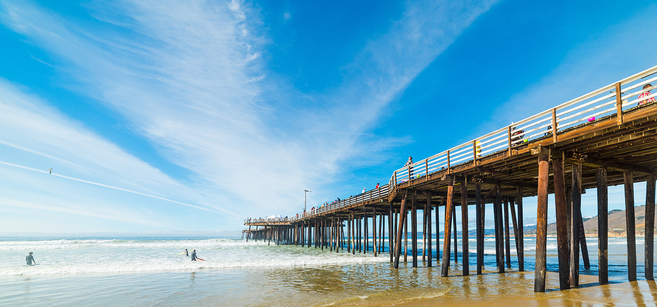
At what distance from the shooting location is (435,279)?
14031 mm

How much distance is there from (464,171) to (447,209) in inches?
80.4

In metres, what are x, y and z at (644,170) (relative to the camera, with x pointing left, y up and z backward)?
(-12.00, -0.66, -11.30)

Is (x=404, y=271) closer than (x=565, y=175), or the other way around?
(x=565, y=175)

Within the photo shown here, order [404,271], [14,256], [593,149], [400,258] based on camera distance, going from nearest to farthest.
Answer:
[593,149], [404,271], [400,258], [14,256]

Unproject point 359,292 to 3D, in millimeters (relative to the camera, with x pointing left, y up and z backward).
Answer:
(-1232, -5454, -11695)

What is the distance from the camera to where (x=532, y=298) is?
364 inches

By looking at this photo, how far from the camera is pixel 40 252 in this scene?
129 ft

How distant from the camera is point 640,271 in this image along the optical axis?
1614cm

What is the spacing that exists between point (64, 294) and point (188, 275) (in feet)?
19.6

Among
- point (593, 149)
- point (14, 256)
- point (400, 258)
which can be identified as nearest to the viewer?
point (593, 149)

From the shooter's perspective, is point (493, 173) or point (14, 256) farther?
point (14, 256)

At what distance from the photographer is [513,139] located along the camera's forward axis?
11312mm

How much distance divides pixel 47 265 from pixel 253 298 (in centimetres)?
2132

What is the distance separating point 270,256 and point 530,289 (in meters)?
25.1

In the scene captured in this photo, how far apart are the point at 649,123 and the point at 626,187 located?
505 centimetres

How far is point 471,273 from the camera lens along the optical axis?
1602 cm

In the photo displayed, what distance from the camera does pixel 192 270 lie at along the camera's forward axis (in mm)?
20156

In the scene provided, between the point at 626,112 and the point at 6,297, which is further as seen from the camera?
the point at 6,297

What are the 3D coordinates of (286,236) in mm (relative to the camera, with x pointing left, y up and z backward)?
(8733, -17237, -62062)

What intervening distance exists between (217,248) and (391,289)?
43.9 m

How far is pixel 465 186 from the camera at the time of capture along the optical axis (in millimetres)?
13836

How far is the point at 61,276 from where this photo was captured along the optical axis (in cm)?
1772
